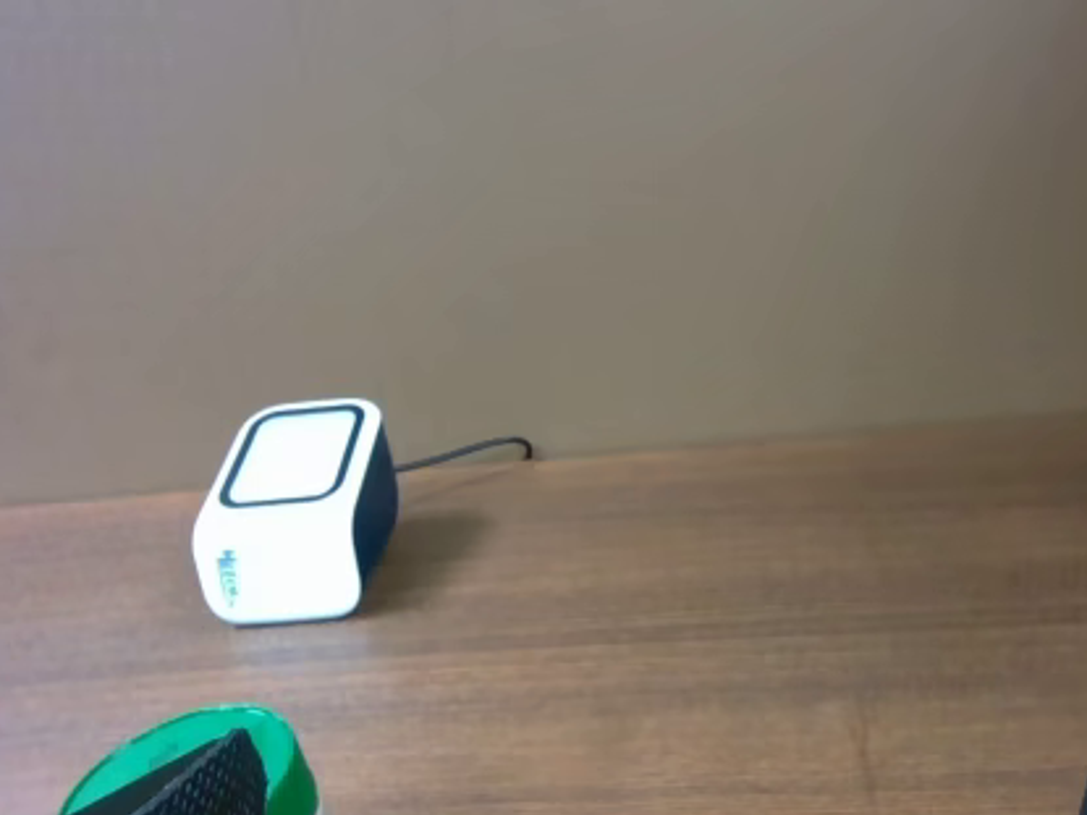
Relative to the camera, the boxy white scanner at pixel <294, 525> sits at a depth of 18 inches.
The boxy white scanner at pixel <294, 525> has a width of 4 inches.
